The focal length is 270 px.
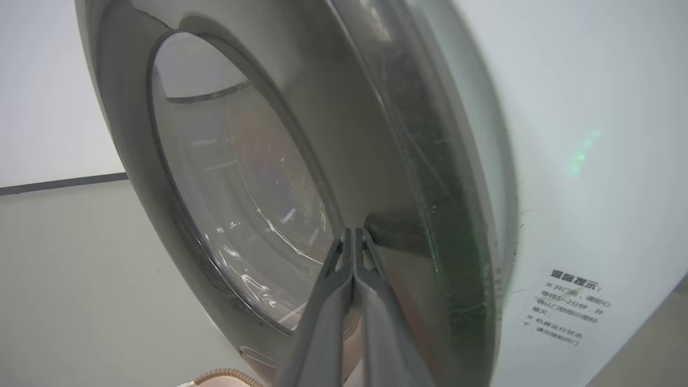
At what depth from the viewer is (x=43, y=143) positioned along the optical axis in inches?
32.16

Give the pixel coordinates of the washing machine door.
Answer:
(409, 160)
